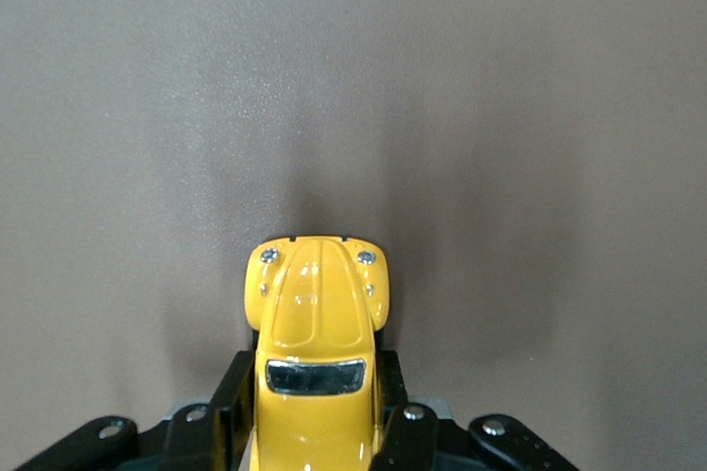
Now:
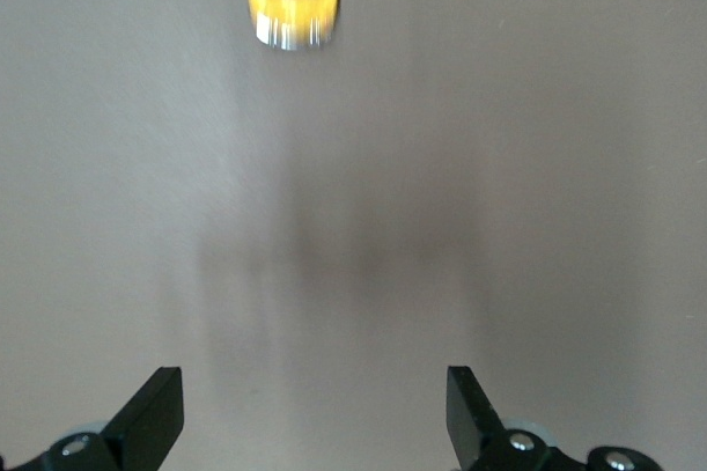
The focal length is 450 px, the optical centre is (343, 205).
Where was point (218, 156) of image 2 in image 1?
[187, 135]
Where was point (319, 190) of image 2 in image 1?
[347, 189]
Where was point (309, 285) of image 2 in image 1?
hidden
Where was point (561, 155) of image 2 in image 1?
out of view
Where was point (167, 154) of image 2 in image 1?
[109, 131]
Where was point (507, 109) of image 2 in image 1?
[661, 57]
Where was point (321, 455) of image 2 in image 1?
out of view
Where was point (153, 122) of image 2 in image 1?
[87, 80]
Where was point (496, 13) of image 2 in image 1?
out of view
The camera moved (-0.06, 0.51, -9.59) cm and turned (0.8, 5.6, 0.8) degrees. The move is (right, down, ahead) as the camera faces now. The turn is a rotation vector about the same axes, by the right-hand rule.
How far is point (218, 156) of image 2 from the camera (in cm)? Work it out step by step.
Match in image 1: (187, 135)
Lens distortion: small
Without the rotation = (187, 135) rotated by (-0.8, -5.6, -0.8) degrees = (135, 141)
Shift in x = 135 − 218 = -83 px
Pixels from centre = 135 − 343 = -208 px
Depth = (focal length × move right − pixels from centre × move ahead) ÷ shift = (450 × (-0.06) − (-208) × (-9.59)) ÷ (-83) = (-27 − 1994.72) ÷ (-83) = -2021.72 ÷ (-83) = 24.4 cm
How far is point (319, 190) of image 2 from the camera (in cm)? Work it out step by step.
Match in image 1: (347, 189)
Lens distortion: small
Without the rotation = (347, 189) rotated by (-0.8, -5.6, -0.8) degrees = (303, 195)
Shift in x = 303 − 319 = -16 px
Pixels from centre = 303 − 343 = -40 px
Depth = (focal length × move right − pixels from centre × move ahead) ÷ shift = (450 × (-0.06) − (-40) × (-9.59)) ÷ (-16) = (-27 − 383.6) ÷ (-16) = -410.6 ÷ (-16) = 25.7 cm
